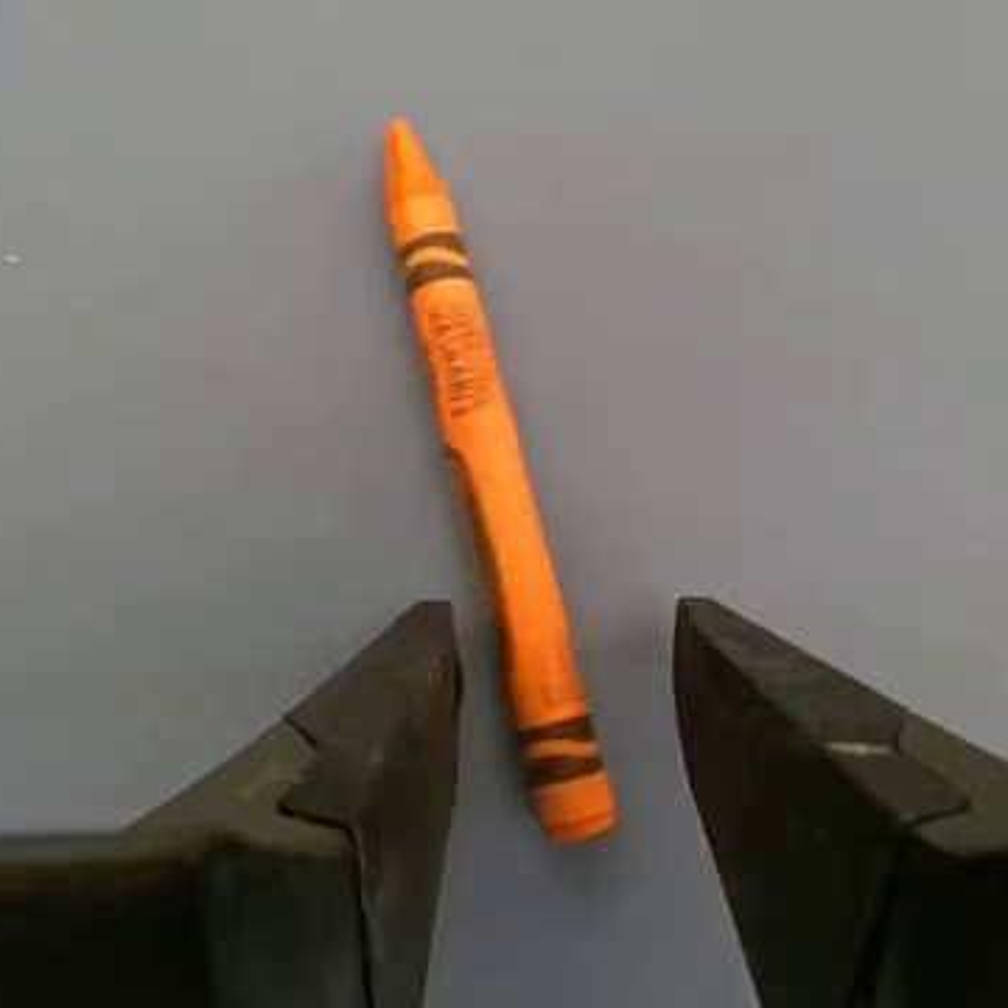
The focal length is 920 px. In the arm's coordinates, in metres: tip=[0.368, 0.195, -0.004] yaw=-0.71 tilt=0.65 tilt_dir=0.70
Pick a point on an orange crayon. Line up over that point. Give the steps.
Orange crayon: pixel (569, 782)
Where the gripper would land: (559, 661)
Offset right in the image ≈ 0.000 m
Offset up in the image ≈ -0.013 m
Image right, in the arm's axes = (cos(yaw), sin(yaw)) = (cos(-0.71), sin(-0.71)) = (0.758, -0.652)
Image up, in the arm's axes = (-sin(yaw), cos(yaw)) = (0.652, 0.758)
Move = offset right × image right + offset up × image up = 0.000 × (0.758, -0.652) + (-0.013) × (0.652, 0.758) = (-0.008, -0.010) m
Goal = tip + move = (0.368, 0.195) + (-0.008, -0.010) = (0.360, 0.185) m
Length of the move = √((-0.008)² + (-0.010)²) = 0.013 m
Already lined up (within 0.02 m)? 0.013 < 0.02, so yes
